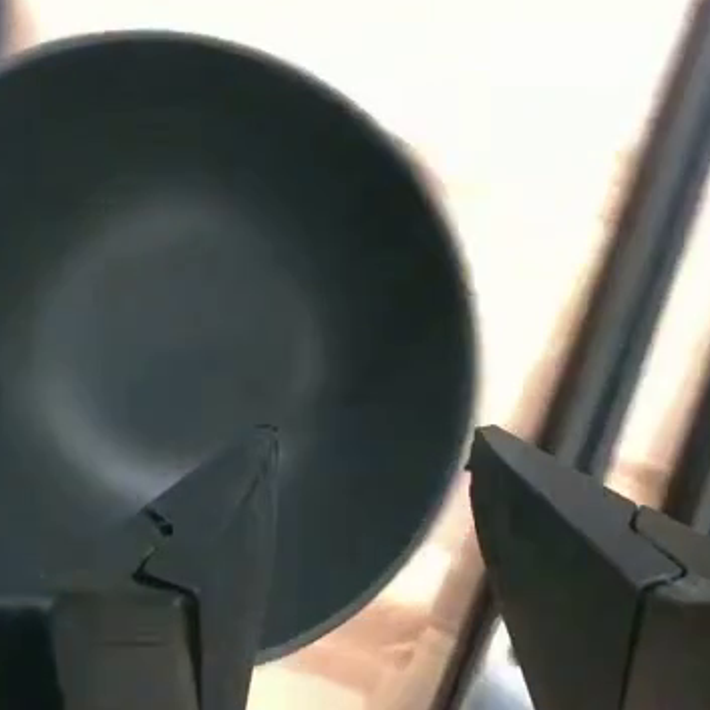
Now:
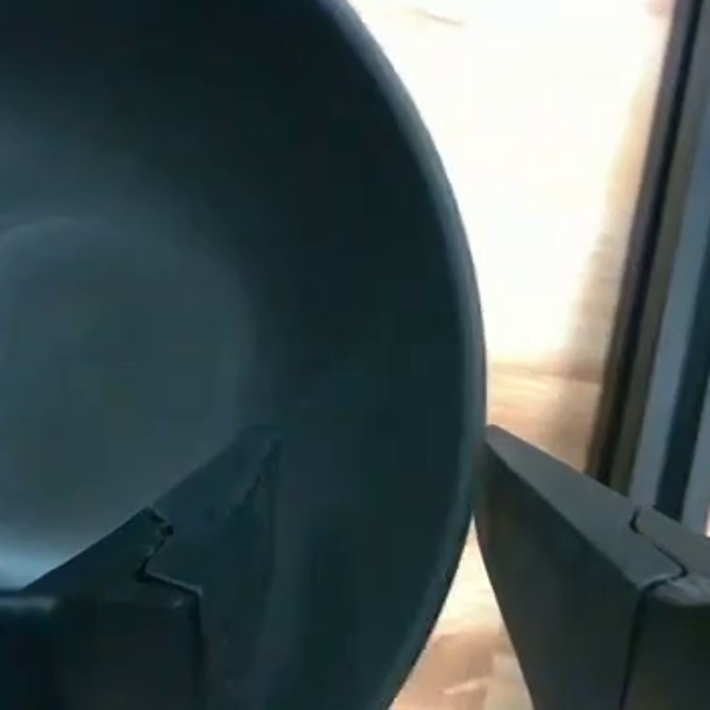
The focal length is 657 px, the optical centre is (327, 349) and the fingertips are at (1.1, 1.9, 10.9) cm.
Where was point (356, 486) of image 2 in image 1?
[371, 474]
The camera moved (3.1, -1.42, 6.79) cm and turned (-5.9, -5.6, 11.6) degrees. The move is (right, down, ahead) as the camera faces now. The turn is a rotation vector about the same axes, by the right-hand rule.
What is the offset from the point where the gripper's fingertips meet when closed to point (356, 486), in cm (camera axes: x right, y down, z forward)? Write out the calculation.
Match in image 1: (371, 474)
Lens distortion: small
Corrected for the turn = (371, 474) rotated by (5.9, 5.6, -11.6) degrees = (452, 389)
Parallax in y = 389 - 486 = -97 px
Pixels from centre = 389 - 349 = 40 px
Depth = (focal length * move down - pixels from centre * move ahead) / parallax = (657 * (-1.42) - 40 * 6.79) / (-97) = (-932.94 - 271.6) / (-97) = -1204.54 / (-97) = 12.4 cm
Right of the camera = (x - centre x) * depth / focal length = (356 - 327) * 12.4 / 657 = 0.5 cm
Down from the camera = (y - centre y) * depth / focal length = (486 - 349) * 12.4 / 657 = 2.6 cm
From the fingertips = (right, down, depth) - fingertips = (0.5, 2.6, 12.4) - (1.1, 1.9, 10.9) = (-0.6, 0.7, 1.5) cm
If I closed now, would that point be between the fingertips? maybe
